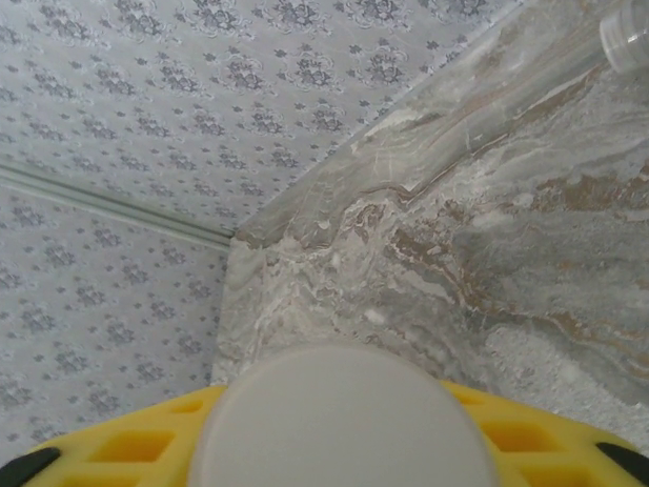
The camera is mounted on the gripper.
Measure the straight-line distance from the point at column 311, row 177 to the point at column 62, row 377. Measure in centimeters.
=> approximately 52.0 cm
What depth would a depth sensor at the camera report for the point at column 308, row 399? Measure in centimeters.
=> approximately 6.1 cm
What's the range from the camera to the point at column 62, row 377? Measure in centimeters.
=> approximately 66.1 cm
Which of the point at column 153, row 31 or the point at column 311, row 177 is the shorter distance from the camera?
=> the point at column 153, row 31
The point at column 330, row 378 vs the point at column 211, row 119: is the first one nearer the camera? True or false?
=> true
